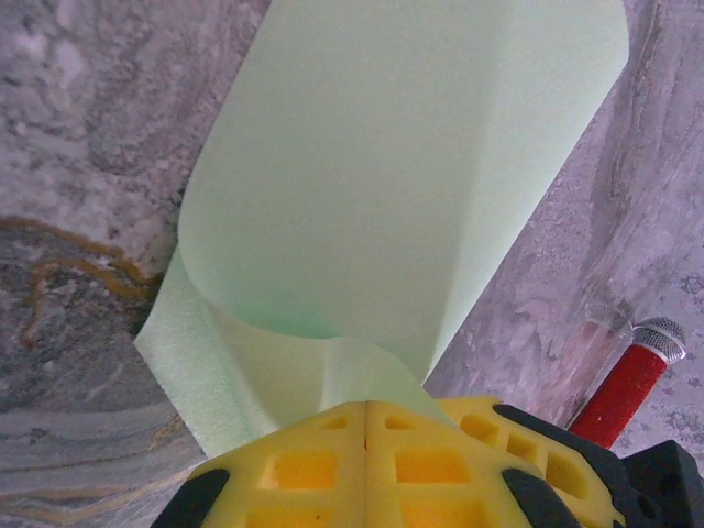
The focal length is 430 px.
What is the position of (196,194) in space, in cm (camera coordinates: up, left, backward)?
(1.0, 2.2, -6.0)

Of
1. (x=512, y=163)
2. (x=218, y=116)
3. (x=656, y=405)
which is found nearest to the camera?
(x=218, y=116)

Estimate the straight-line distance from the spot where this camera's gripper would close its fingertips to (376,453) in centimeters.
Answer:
2.7

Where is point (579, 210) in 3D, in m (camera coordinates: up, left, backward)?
(0.022, -0.090, -0.175)

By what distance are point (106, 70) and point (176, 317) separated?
3.5 centimetres

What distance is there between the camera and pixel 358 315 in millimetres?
100

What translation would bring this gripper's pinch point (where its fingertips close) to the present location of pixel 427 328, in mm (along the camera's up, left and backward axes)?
(17, -19, -32)

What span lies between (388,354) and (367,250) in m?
0.035

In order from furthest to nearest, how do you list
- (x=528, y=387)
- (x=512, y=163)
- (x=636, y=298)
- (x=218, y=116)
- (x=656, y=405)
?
(x=656, y=405) → (x=636, y=298) → (x=528, y=387) → (x=512, y=163) → (x=218, y=116)

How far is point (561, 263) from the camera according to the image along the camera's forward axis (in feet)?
0.623

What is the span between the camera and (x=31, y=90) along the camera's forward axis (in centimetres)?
4.3

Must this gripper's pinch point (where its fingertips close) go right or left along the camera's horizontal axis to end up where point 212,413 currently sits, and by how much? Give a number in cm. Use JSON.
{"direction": "left", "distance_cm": 2.8}

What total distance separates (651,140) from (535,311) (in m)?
0.101

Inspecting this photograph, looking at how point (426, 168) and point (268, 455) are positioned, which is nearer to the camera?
point (268, 455)

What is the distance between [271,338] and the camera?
0.082 m

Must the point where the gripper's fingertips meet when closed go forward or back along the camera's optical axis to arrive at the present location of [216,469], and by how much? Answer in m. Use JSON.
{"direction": "back", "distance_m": 0.029}

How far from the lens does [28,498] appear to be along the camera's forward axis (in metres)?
0.062

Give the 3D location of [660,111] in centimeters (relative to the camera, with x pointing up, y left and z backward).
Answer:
(6.9, -13.7, -19.3)

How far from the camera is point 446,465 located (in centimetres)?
7.0

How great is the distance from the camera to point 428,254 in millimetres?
109

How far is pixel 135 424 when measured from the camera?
0.070 meters

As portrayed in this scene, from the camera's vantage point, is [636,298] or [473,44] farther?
[636,298]

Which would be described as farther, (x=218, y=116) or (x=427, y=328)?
(x=427, y=328)

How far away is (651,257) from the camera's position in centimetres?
35.6

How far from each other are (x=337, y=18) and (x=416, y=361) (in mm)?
94

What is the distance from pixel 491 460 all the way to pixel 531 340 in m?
0.160

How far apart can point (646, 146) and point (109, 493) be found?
9.50 inches
